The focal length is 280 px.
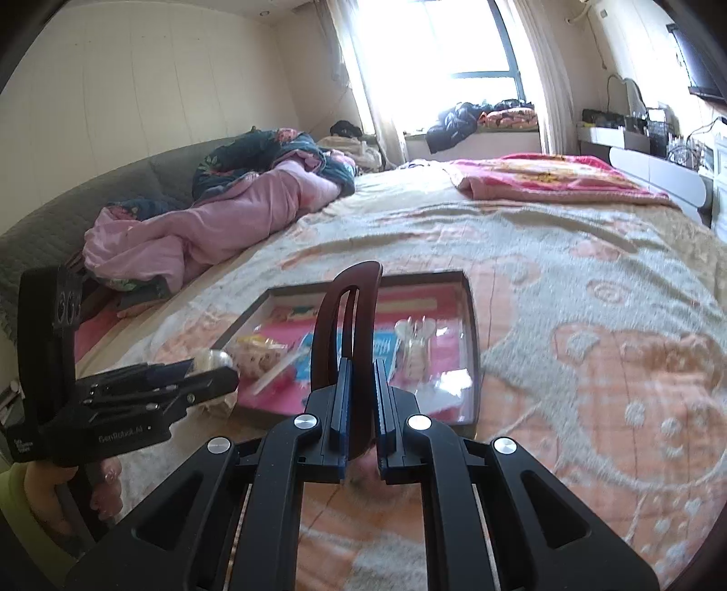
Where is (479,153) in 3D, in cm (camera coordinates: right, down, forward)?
(114.7, -140.0, 225.3)

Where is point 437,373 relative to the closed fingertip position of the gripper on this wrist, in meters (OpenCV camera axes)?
(0.072, 0.035, 0.124)

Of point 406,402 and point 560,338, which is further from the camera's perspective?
point 560,338

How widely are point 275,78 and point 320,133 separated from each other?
0.847 m

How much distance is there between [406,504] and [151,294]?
841 mm

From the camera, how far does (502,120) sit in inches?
79.77

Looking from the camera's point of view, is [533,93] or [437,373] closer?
[437,373]

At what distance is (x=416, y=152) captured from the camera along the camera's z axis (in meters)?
2.477

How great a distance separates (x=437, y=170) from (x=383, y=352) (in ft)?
4.490

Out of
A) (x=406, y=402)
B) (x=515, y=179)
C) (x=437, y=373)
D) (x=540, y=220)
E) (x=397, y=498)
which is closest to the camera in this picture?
(x=406, y=402)

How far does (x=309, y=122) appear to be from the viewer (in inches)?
101.15

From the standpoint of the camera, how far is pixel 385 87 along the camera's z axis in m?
2.065

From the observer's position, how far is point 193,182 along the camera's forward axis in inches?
41.15

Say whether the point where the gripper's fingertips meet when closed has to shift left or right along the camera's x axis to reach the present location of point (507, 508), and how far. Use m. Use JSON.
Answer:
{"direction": "right", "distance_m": 0.034}

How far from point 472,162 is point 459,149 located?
129.5 cm

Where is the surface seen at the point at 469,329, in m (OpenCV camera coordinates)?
(0.112, 0.031, 0.271)

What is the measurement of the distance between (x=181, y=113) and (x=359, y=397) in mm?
2206

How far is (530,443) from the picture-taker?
163 mm

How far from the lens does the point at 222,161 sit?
110.7cm

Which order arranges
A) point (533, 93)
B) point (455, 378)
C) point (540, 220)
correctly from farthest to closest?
point (533, 93) → point (540, 220) → point (455, 378)

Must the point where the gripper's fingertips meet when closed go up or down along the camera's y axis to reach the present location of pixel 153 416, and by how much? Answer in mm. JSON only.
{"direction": "down", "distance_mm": 21}

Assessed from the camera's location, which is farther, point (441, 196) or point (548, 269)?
point (441, 196)

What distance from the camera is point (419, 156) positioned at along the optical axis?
8.147 ft

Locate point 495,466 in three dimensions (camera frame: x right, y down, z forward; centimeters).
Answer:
(3.6, 4.5, 5.8)

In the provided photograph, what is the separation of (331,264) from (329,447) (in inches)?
19.85

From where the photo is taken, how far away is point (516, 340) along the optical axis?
26.1cm

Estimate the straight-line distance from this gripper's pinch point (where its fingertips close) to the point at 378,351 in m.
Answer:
0.172
